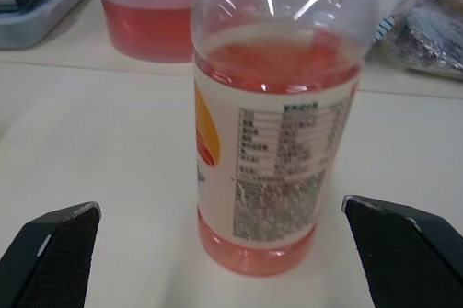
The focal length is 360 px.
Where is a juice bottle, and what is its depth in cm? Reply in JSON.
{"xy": [262, 213], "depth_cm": 15.2}
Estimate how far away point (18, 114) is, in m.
0.302
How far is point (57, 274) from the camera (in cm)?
7.2
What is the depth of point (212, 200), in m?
0.159
